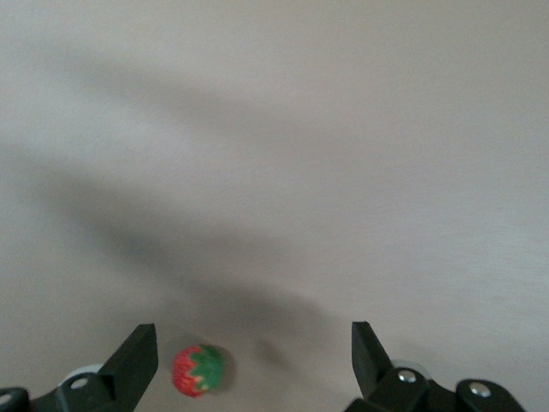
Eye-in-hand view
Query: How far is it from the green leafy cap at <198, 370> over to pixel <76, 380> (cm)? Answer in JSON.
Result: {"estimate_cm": 12}
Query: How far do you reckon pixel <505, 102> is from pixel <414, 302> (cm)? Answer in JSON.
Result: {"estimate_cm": 15}
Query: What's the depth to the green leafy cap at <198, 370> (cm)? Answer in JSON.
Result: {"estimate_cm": 21}
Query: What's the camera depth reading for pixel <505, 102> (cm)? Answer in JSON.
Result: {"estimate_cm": 22}
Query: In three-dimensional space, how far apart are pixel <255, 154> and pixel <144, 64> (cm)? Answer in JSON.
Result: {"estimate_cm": 13}
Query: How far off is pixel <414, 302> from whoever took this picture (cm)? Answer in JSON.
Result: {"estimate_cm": 21}
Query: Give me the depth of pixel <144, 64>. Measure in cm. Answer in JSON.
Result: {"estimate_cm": 28}
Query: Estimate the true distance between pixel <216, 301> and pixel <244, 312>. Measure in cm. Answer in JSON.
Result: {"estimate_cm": 2}
